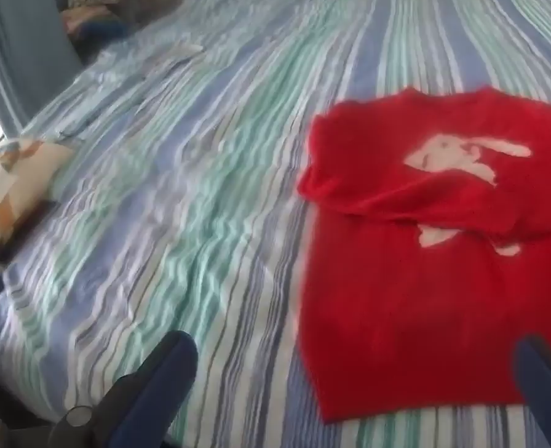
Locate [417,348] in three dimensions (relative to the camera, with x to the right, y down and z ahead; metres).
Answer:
(0.116, 0.105, 0.290)

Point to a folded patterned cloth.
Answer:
[4,183]

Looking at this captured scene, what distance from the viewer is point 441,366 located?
10.72 inches

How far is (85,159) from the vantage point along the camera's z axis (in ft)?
2.235

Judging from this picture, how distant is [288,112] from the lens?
0.600 metres

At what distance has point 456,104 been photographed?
50.7cm

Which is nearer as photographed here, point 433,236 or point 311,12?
point 433,236

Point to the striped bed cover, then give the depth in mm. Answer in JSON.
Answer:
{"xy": [210, 164], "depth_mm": 546}

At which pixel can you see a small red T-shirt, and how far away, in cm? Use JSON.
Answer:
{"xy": [456, 262], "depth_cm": 33.3}

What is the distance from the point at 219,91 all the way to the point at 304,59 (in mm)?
189

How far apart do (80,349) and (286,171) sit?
33.4cm

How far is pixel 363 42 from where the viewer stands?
0.758m

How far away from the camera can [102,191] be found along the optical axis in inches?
22.75

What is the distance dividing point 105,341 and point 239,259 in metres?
0.174

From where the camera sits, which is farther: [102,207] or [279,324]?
[102,207]

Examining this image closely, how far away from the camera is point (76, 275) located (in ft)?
1.493

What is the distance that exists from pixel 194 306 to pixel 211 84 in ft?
1.757

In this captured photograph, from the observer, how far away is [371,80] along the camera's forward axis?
2.026 ft

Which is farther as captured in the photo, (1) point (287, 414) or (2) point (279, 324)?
(2) point (279, 324)

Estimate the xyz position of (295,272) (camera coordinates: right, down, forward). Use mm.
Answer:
(20, 48, 379)
